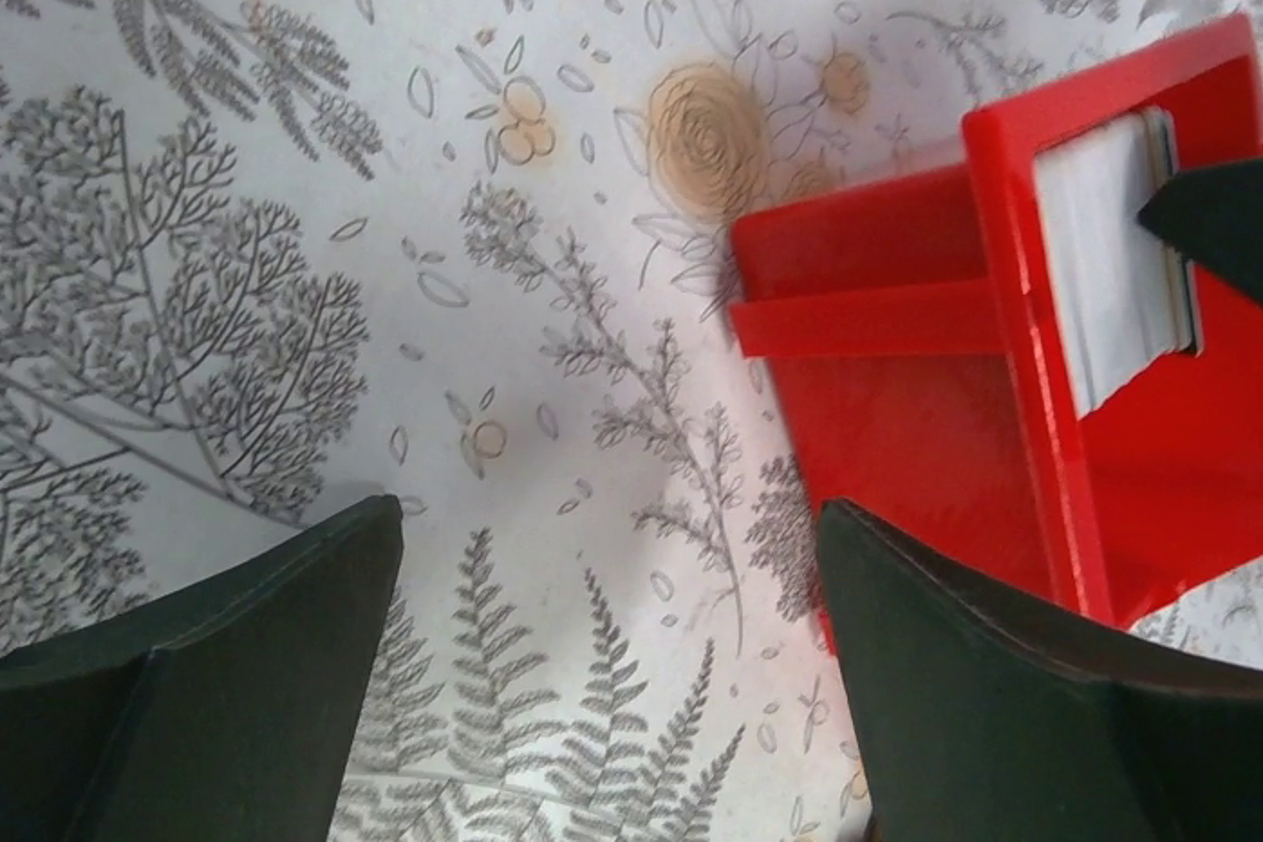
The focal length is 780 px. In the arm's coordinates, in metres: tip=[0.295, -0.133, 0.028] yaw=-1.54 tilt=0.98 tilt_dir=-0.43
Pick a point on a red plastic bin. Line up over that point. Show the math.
Red plastic bin: at (927, 416)
Where the gripper would land: (545, 498)
Gap right in the picture ~ 0.068 m
Gap up in the picture ~ 0.018 m
Picture right, in the arm's axes = (cos(yaw), sin(yaw)) = (cos(-1.54), sin(-1.54)) = (0.031, -1.000)
Picture up, in the arm's axes = (-sin(yaw), cos(yaw)) = (1.000, 0.031)
Move = gap right * picture right + gap up * picture up = 0.068 * (0.031, -1.000) + 0.018 * (1.000, 0.031) = (0.020, -0.067) m
New position = tip + move = (0.295, -0.133) + (0.020, -0.067) = (0.315, -0.200) m
Length of the move = sqrt(0.020**2 + (-0.067)**2) = 0.070 m
Lined up before the move (within 0.02 m)? 0.070 >= 0.02, so no
